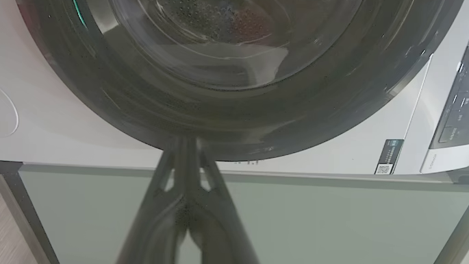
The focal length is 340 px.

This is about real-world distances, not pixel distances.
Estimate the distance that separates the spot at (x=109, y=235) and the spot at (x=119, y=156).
24.8 centimeters

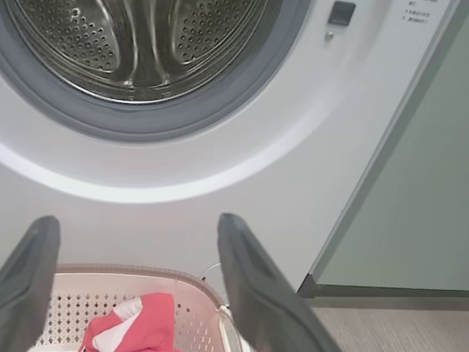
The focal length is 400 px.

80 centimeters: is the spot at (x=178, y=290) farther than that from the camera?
no

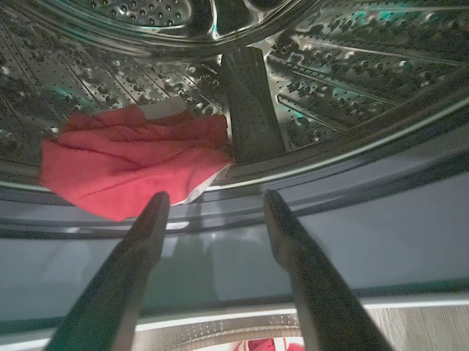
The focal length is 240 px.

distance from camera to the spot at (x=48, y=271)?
14.4 centimeters

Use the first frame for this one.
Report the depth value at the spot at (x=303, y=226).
65.1 centimeters

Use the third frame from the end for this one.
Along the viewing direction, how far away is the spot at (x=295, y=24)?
43.8 centimeters

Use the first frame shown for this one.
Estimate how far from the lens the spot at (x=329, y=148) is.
52.8 centimeters

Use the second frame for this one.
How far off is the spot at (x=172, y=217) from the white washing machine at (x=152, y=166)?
7.9 centimeters

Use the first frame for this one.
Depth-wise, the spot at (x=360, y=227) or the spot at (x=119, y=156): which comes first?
the spot at (x=119, y=156)

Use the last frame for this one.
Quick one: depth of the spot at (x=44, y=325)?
13.1 centimeters

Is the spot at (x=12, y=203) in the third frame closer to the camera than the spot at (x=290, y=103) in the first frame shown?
yes

